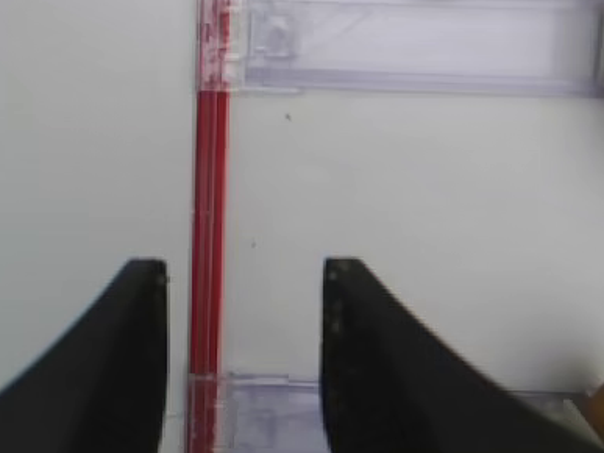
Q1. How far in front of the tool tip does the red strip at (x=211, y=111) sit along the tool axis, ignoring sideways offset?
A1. 0.144 meters.

